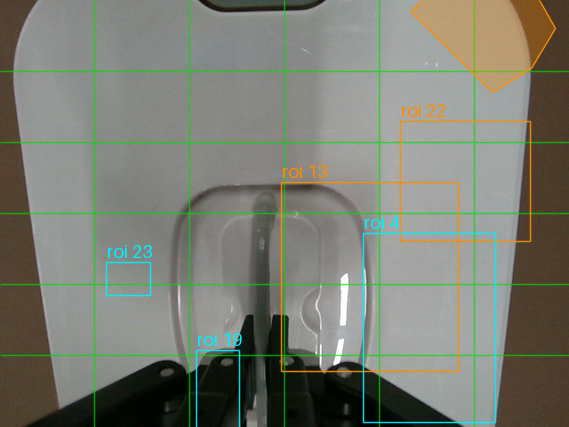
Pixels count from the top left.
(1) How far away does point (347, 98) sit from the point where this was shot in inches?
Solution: about 5.9 inches
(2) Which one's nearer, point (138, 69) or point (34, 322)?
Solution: point (138, 69)
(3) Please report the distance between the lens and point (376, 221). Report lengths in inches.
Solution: about 6.3 inches
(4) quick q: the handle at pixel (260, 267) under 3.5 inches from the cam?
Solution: no
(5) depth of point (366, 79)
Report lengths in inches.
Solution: about 5.8 inches
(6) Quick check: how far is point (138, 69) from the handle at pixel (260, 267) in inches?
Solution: about 4.0 inches
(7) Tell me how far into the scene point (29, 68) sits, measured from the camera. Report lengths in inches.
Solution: about 6.2 inches
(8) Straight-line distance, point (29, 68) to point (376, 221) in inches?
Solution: about 6.9 inches
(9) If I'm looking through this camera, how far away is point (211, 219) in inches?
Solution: about 6.4 inches
